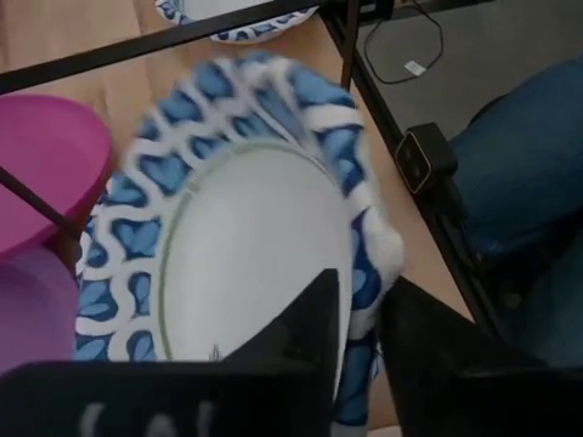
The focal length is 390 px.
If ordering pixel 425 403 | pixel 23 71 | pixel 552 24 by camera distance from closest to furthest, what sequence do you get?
pixel 425 403
pixel 23 71
pixel 552 24

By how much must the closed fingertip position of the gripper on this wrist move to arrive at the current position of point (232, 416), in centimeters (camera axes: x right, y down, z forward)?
(-2.6, -0.2, -7.2)

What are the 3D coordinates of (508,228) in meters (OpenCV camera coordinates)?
(0.296, 0.014, 0.510)

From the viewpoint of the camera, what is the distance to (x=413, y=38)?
1.64 meters

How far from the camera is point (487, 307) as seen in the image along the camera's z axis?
12.07 inches

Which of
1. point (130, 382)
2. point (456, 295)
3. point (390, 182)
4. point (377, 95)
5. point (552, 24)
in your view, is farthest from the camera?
point (552, 24)

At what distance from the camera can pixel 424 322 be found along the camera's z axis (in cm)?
7.1

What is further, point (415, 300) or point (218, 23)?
point (218, 23)

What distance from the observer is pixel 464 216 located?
1.011 feet

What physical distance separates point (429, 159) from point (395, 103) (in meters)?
1.27

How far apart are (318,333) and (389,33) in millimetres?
1825

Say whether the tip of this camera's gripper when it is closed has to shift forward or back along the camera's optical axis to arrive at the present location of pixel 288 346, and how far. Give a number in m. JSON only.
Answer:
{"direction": "back", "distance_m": 0.044}

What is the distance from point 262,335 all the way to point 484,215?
502 millimetres

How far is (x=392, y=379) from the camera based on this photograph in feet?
0.29

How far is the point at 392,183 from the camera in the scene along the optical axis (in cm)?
35.9

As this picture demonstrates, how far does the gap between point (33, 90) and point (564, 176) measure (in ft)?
2.06

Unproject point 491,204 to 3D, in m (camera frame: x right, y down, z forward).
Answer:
(0.263, -0.018, 0.493)

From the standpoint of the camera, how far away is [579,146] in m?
0.49

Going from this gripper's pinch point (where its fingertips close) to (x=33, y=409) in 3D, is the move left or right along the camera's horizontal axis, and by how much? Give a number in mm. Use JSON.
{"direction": "left", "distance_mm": 43}

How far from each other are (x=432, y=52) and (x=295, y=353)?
5.907ft

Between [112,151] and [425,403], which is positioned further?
[112,151]

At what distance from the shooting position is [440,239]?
1.081 ft

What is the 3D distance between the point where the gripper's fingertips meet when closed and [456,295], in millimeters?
235

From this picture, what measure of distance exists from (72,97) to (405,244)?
353mm

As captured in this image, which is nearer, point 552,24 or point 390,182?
point 390,182

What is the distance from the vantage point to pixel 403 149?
0.34 m

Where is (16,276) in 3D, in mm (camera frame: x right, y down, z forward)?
(-211, 45, 321)
